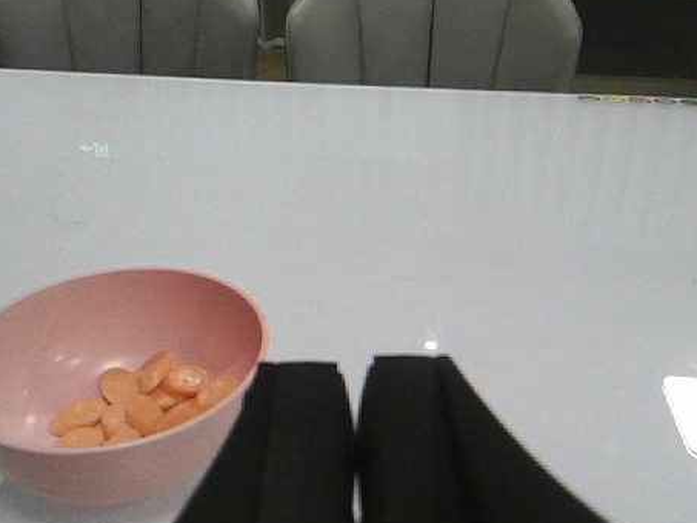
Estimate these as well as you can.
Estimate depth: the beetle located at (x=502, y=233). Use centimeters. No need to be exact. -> beetle not found
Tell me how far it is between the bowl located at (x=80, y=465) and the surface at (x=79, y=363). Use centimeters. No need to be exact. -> 11
